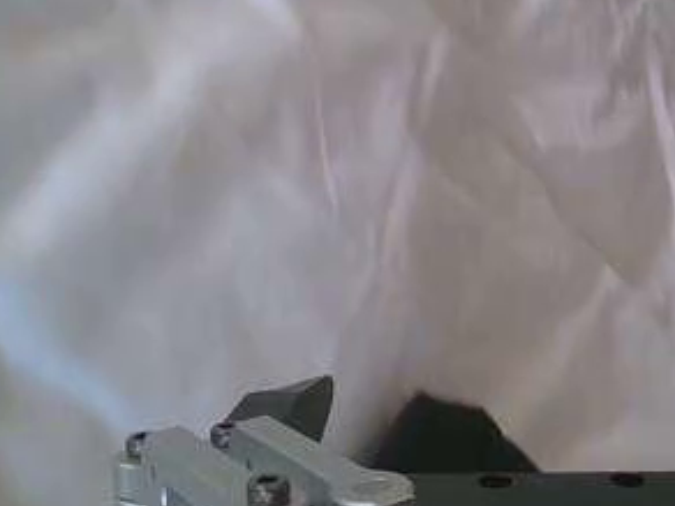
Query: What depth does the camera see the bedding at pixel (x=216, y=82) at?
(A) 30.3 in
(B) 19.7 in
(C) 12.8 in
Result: C
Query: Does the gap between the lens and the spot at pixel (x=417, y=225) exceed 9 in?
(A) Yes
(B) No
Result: A
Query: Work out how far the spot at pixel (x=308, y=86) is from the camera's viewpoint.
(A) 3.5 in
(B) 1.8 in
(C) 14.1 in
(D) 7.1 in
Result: C
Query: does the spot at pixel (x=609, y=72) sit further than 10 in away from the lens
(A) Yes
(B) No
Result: A
